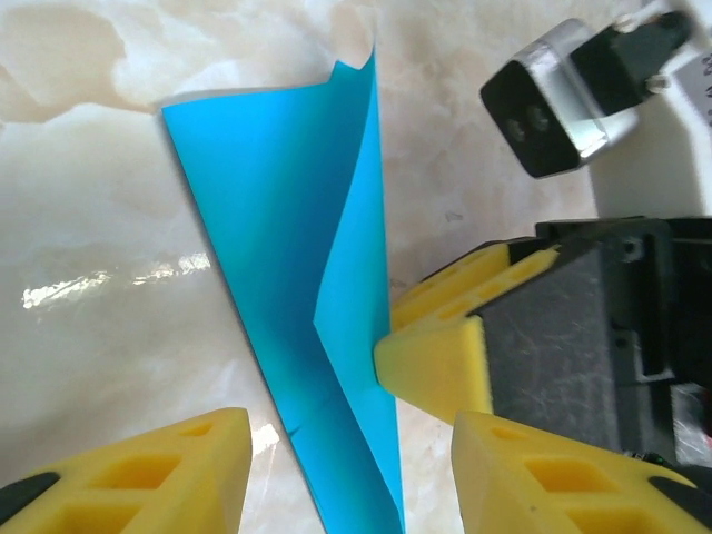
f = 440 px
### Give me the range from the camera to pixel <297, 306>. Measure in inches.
5.6 inches

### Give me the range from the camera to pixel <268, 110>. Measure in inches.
5.5 inches

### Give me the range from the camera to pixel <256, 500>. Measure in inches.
5.2 inches

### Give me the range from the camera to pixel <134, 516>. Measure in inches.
2.2 inches

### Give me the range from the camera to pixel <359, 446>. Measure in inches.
5.9 inches

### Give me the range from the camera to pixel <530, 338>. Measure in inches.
4.2 inches

